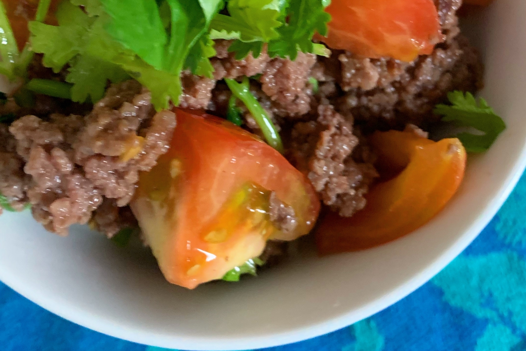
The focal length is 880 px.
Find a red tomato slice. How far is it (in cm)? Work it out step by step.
Location: (216, 199)
Opposite edges: (147, 240), (285, 159)
Apparent size = √((285 - 147)² + (240 - 159)²) = 160 px
True size ≈ 3.6 cm
Depth = focal length × true size / apparent size = 880 × 3.6 / 160 = 19.8 cm
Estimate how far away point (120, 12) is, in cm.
17.8
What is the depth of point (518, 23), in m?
0.215
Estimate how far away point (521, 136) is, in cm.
20.3
